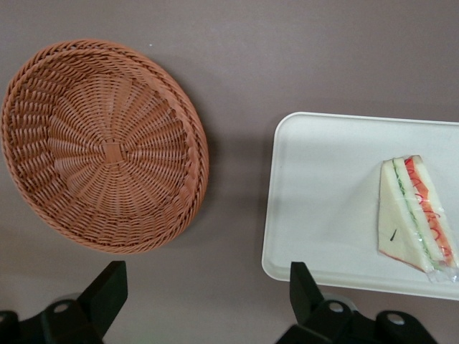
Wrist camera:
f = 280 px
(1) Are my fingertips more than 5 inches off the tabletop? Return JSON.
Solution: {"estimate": true}
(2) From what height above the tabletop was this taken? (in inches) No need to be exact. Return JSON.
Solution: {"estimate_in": 16}
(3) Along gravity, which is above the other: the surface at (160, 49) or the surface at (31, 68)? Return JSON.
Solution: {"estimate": "surface at (31, 68)"}
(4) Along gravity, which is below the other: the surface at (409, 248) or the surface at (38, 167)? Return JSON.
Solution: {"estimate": "surface at (38, 167)"}
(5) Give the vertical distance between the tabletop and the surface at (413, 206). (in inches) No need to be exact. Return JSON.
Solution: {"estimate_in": 2}
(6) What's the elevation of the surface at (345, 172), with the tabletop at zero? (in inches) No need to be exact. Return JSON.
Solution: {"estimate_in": 0}
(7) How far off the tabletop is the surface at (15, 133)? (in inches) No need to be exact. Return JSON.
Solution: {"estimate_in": 2}
